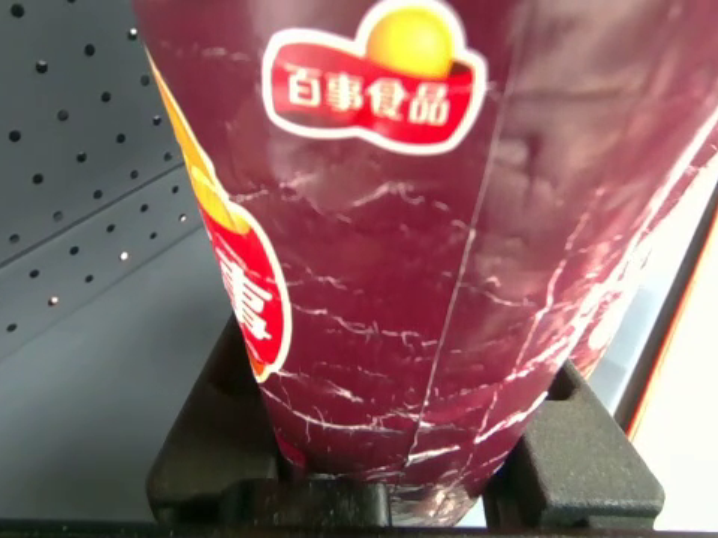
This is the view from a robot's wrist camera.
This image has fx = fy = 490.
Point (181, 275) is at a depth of 320 mm.
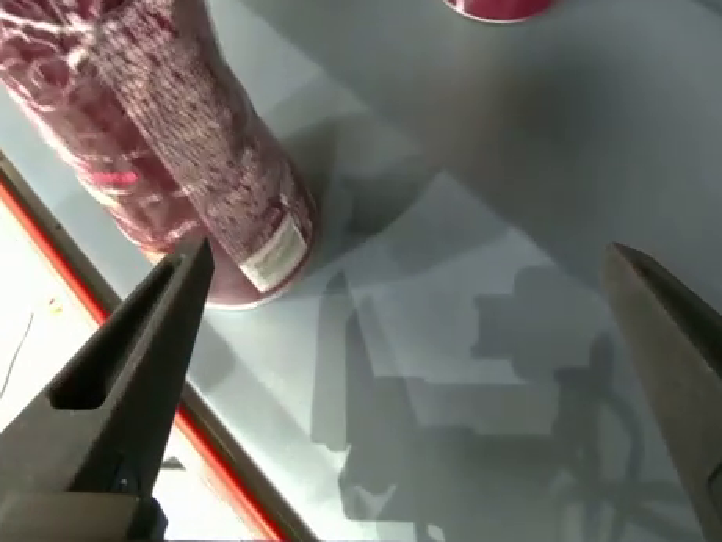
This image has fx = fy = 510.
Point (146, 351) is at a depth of 87 mm.
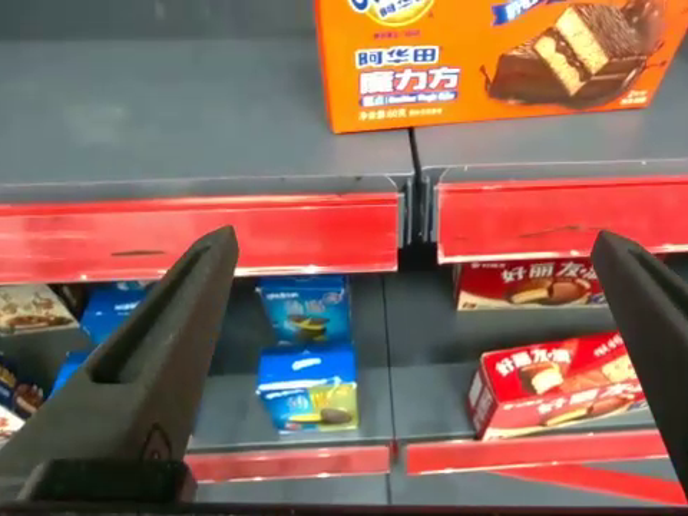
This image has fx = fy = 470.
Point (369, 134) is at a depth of 242 mm.
